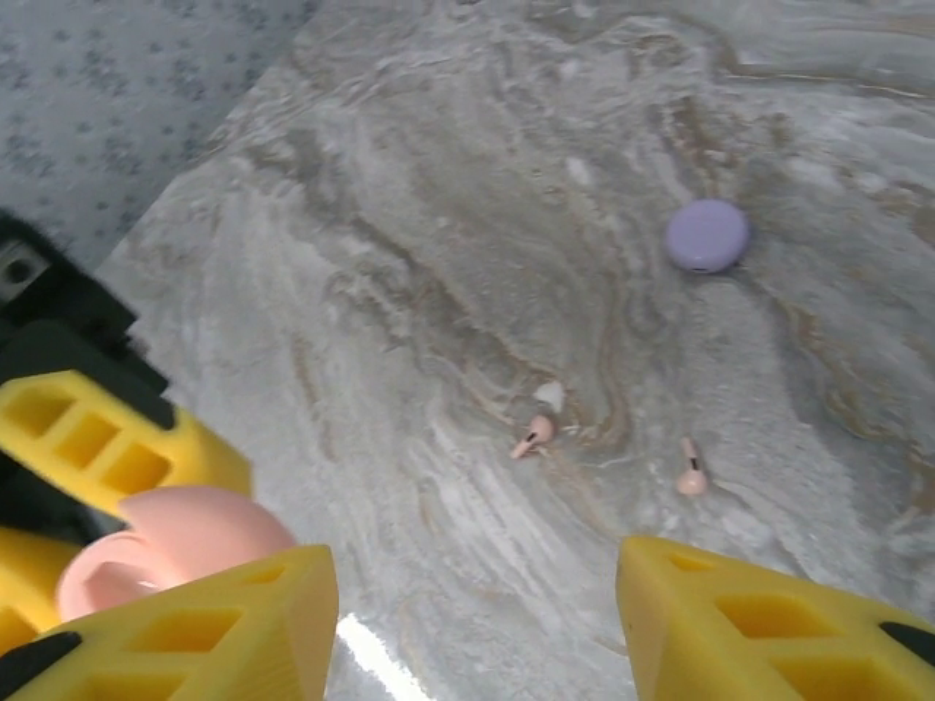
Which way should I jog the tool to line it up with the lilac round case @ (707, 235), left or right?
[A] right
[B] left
[A] right

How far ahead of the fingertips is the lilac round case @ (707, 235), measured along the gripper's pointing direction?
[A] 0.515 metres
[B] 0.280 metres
[B] 0.280 metres

